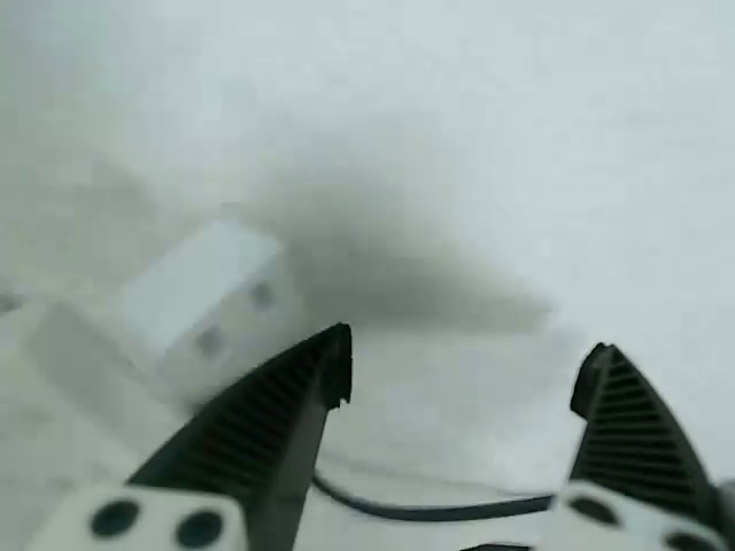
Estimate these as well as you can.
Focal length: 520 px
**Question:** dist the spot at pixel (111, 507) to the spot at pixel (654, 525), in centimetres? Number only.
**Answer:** 7.4

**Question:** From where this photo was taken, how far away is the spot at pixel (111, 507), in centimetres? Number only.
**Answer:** 7.3

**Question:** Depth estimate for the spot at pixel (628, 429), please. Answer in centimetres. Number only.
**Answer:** 9.2

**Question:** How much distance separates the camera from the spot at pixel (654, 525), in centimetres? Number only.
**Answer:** 7.0

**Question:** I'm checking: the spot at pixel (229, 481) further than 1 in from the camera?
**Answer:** yes

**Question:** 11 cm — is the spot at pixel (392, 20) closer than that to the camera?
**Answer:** yes

